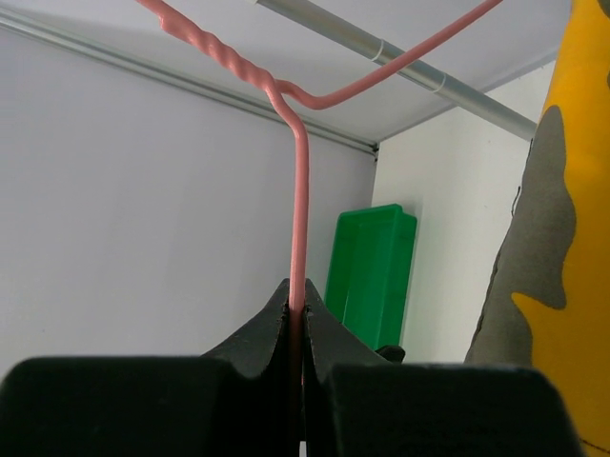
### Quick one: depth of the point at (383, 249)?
In this image, the depth of the point at (383, 249) is roughly 33 inches.

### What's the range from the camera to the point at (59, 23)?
Relative to the camera, the point at (59, 23) sits at a depth of 28 inches.

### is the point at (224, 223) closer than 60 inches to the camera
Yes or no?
yes

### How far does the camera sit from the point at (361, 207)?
In camera coordinates, the point at (361, 207) has a depth of 40 inches.

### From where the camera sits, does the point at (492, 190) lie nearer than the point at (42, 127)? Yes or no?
yes

